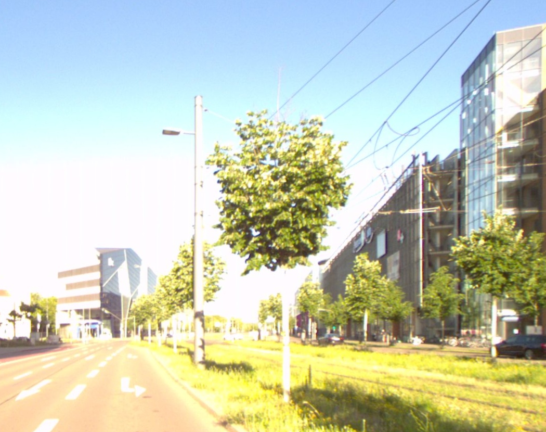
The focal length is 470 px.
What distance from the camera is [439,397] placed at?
547 inches

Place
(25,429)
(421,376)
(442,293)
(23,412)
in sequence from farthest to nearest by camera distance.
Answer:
(442,293) > (421,376) > (23,412) > (25,429)

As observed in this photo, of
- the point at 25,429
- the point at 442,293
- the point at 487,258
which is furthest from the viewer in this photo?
the point at 442,293

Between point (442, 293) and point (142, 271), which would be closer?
point (442, 293)

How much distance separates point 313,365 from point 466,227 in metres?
41.4

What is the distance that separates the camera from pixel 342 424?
8.26 m

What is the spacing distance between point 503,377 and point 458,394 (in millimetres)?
4525

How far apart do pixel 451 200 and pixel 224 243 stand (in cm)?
6302

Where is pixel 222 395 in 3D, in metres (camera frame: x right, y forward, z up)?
(-1.08, 10.69, -4.04)

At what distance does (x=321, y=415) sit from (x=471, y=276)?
16998 millimetres

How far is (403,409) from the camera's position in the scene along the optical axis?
31.2 feet

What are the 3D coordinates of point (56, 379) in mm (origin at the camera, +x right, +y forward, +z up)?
(-7625, 15216, -5618)

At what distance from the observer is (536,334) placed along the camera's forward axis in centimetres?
5193

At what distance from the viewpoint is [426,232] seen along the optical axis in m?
73.0

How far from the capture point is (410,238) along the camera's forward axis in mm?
73642

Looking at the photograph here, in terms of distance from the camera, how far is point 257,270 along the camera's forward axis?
9.24 meters

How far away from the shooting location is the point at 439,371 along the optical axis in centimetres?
2101

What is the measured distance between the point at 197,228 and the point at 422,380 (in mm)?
9459

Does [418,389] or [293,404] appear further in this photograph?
[418,389]

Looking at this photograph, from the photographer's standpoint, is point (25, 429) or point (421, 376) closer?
point (25, 429)

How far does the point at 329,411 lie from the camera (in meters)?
8.41

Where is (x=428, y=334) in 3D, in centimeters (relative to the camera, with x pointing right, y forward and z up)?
(1842, 6684, -1515)

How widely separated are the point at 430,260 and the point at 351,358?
1842 inches
